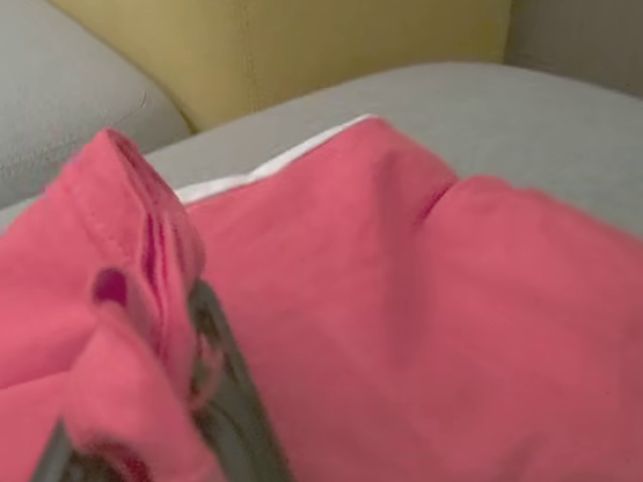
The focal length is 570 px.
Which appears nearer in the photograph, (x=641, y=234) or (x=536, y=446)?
(x=536, y=446)

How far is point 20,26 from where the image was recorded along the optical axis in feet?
2.14

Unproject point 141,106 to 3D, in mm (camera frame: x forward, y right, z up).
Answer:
(502, -160, 124)

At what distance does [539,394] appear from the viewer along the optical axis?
0.15 metres

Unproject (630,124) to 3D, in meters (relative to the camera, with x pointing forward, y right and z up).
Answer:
(0.322, 0.143, 0.056)

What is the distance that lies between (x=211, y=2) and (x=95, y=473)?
45.3cm

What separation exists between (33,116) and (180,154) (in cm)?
19.5

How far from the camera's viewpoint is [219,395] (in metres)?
0.08

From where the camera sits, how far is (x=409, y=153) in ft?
0.76

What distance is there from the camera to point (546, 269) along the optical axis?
187 mm

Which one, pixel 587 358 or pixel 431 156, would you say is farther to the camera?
pixel 431 156

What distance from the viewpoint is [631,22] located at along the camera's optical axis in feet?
1.74

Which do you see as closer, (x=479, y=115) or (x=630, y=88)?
(x=479, y=115)

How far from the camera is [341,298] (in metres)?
0.17

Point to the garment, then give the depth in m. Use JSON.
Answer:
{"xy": [400, 349], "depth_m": 0.162}

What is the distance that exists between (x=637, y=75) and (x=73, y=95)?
18.59 inches

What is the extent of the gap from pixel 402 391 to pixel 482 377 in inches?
0.79

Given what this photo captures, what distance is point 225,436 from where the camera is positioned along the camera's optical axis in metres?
0.07
